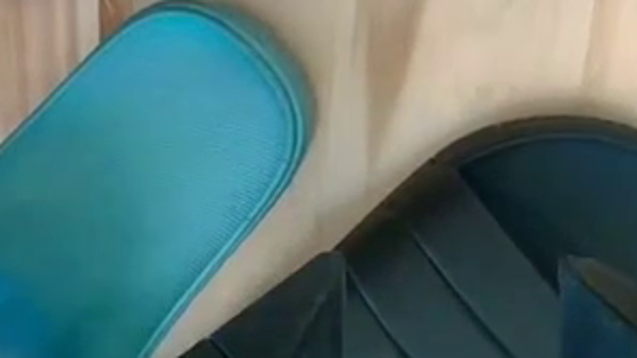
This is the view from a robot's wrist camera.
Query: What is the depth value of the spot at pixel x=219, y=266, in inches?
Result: Roughly 10.5 inches.
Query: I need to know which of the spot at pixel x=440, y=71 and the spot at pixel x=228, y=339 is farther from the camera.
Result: The spot at pixel x=440, y=71.
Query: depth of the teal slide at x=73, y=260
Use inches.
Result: Maybe 10.6 inches.
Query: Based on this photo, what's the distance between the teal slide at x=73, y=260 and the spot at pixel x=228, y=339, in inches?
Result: Somewhere around 8.2 inches.
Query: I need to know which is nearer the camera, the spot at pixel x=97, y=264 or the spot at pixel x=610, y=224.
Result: The nearer one is the spot at pixel x=610, y=224.
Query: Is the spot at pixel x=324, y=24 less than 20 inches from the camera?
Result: Yes
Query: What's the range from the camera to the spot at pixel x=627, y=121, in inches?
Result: Somewhere near 9.4 inches.
